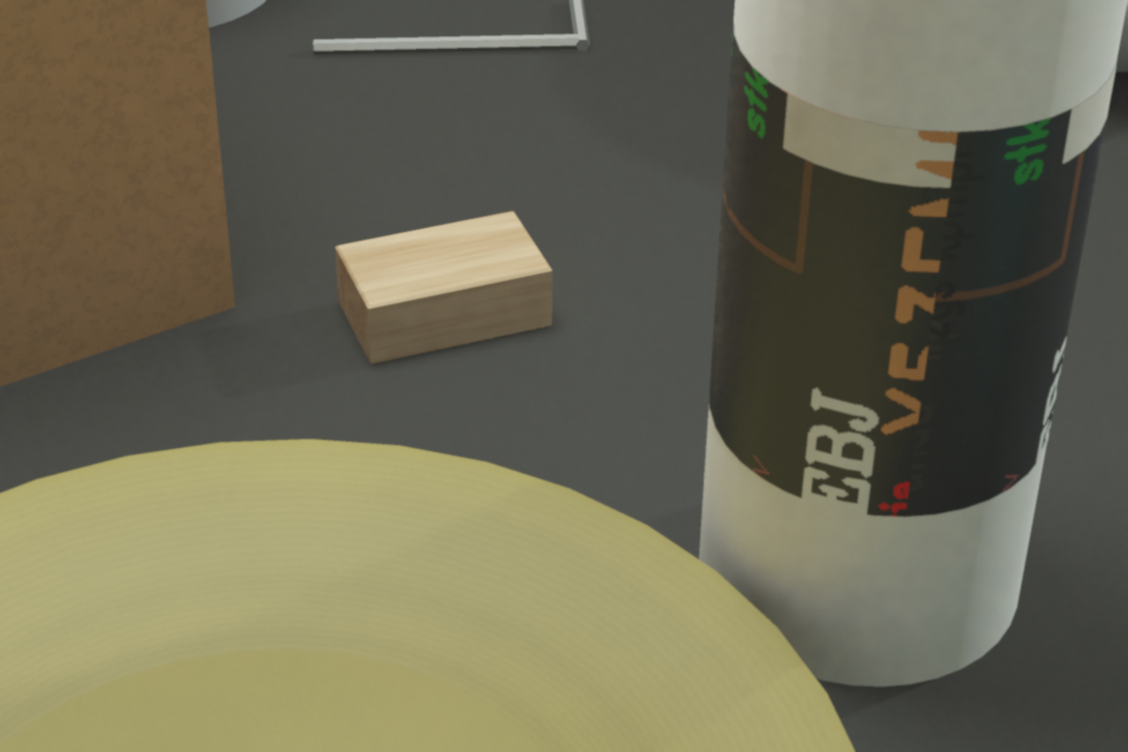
How far is it from the point at (200, 252) over to the hex key at (464, 42), in m? Just the number.
=> 0.129
does the hex key at (464, 42) sit closer to the lens than the point at (701, 455) does
Reply YES or NO.
=> NO
how far away is the point at (200, 252) from the camera in this shot
Report lengths in m. Just the number.
=> 0.479
